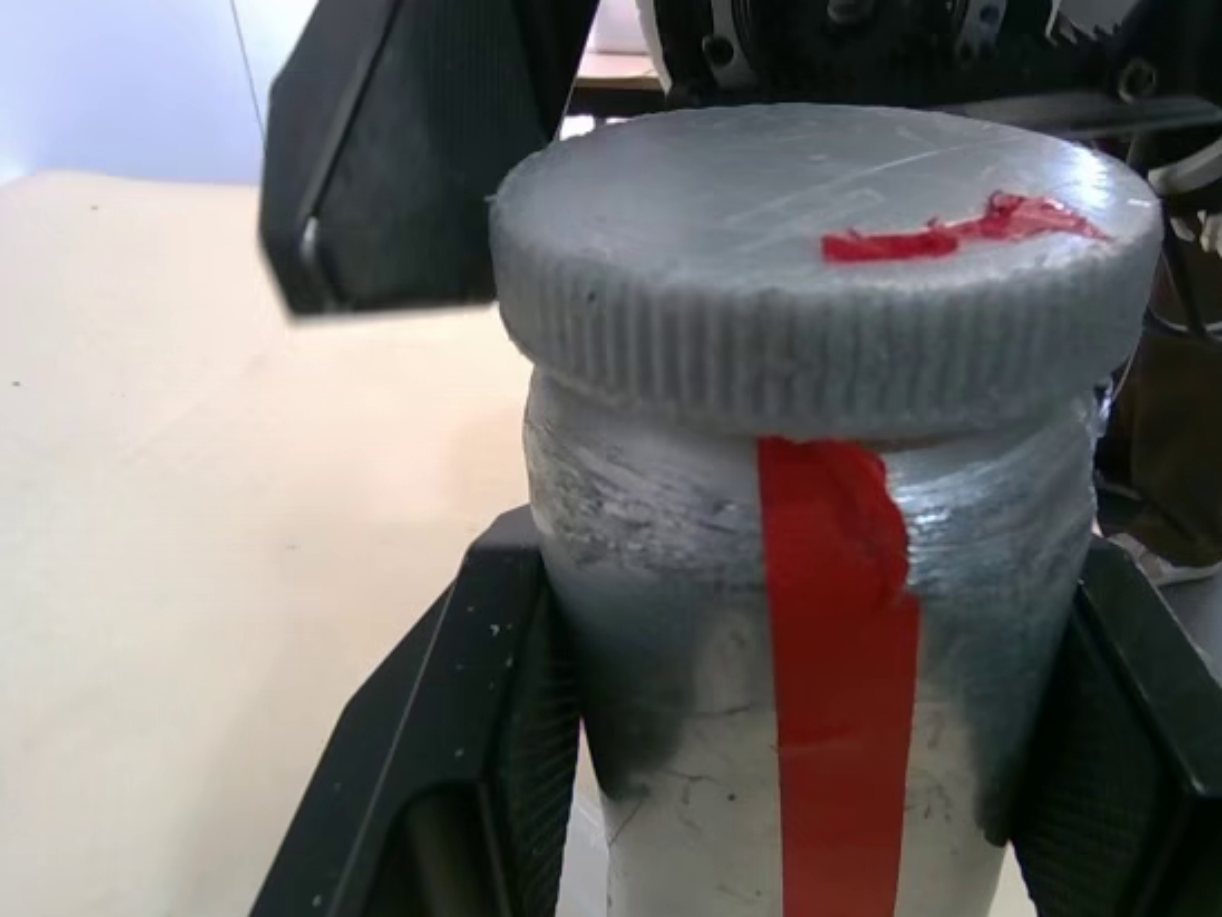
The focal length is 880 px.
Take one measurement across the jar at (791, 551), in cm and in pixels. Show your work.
True size ≈ 4.2 cm
Opposite edges: (542, 551), (1082, 551)
Size in pixels = 1082 - 542 = 540 px
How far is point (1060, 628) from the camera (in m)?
0.07
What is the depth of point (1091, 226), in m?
0.06
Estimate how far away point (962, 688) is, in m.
0.06
